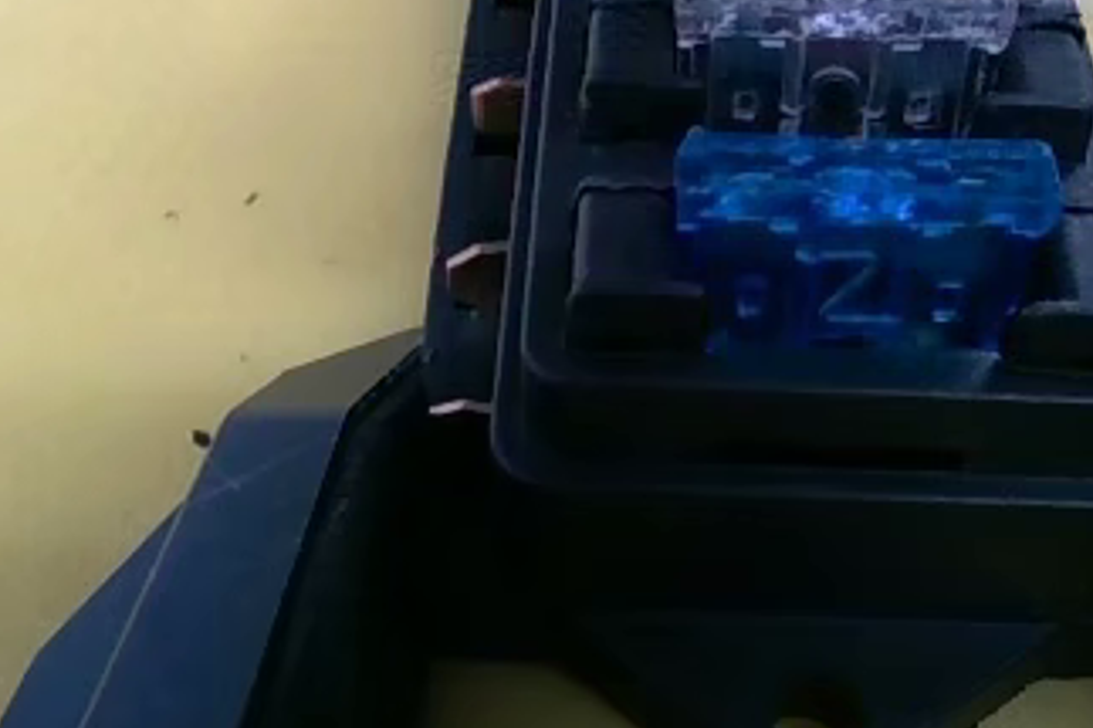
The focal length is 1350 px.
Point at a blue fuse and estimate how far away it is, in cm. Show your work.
Pixel: (823, 242)
Endpoints: (682, 235), (1037, 246)
Apparent span = √((1037 - 682)² + (246 - 235)²) = 355 px
Actual span ≈ 2.0 cm
Depth = focal length × actual span / apparent span = 1350 × 2.0 / 355 = 7.6 cm
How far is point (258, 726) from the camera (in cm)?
5.9
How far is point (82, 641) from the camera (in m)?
0.06
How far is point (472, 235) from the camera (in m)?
0.09
